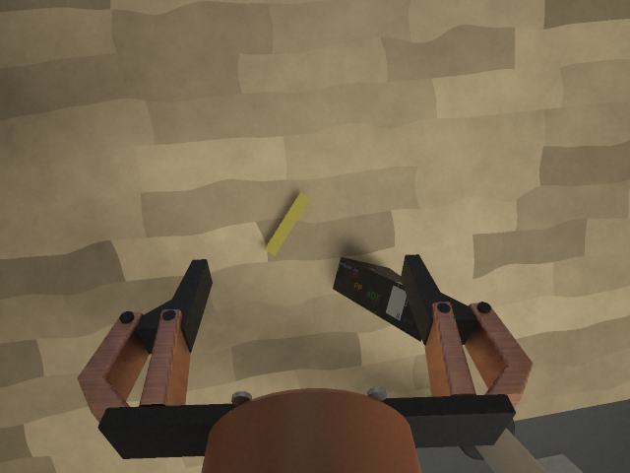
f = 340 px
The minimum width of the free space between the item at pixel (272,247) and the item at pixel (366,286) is 0.08 m.
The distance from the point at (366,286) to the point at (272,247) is 0.13 m.
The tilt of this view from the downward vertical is 10 deg.
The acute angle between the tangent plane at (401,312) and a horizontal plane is 63 deg.
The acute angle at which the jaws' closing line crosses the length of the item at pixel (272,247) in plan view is 56 deg.
